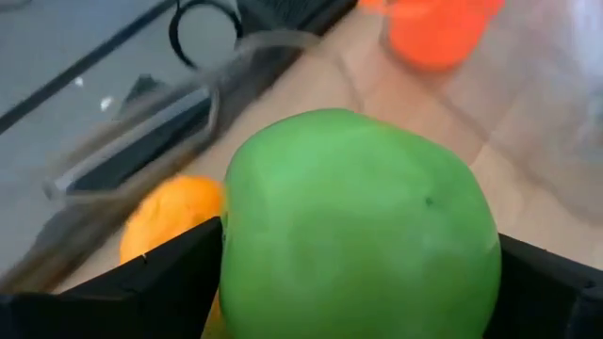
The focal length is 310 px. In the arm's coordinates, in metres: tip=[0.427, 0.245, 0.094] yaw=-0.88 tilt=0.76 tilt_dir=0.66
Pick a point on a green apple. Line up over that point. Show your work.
Green apple: pixel (358, 226)
Spot straight below the gripper: (332, 226)
Error right in the image: about 0.001 m
Error up in the image: about -0.011 m
Image right, in the arm's axes = (cos(yaw), sin(yaw)) = (cos(-0.88), sin(-0.88)) = (0.637, -0.771)
Image up, in the arm's axes = (-sin(yaw), cos(yaw)) = (0.771, 0.637)
Move = error right * image right + error up * image up = 0.001 * (0.637, -0.771) + (-0.011) * (0.771, 0.637) = (-0.008, -0.008) m
Goal = tip + move = (0.427, 0.245) + (-0.008, -0.008) = (0.419, 0.237) m
Length of the move = sqrt((-0.008)^2 + (-0.008)^2) = 0.011 m
Lined up to begin with (within 0.02 m)? 0.011 < 0.02, so yes
